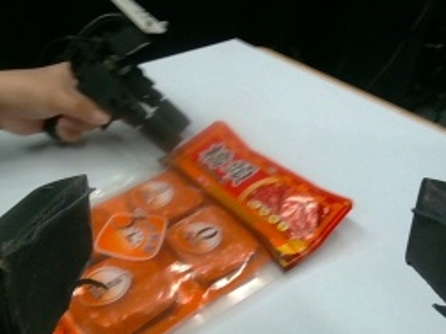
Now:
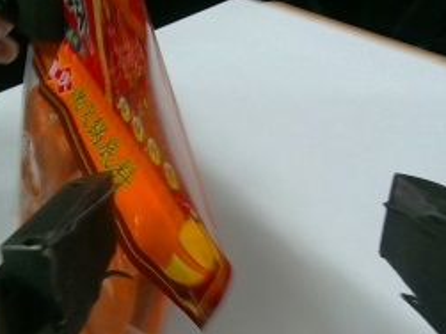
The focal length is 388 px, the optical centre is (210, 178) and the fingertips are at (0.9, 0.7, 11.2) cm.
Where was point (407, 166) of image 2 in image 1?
[389, 197]
